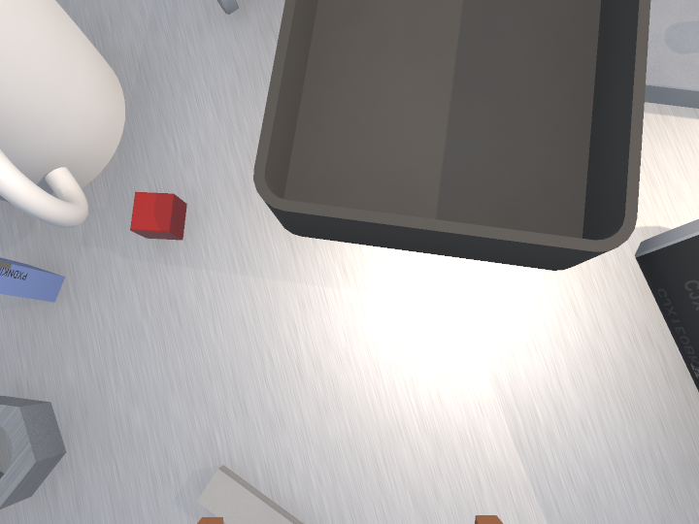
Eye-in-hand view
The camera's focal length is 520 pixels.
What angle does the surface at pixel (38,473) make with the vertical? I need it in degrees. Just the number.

0

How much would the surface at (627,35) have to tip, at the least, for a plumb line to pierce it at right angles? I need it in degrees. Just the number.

90

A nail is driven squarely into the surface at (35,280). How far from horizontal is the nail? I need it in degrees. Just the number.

0

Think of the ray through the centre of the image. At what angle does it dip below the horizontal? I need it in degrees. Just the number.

80

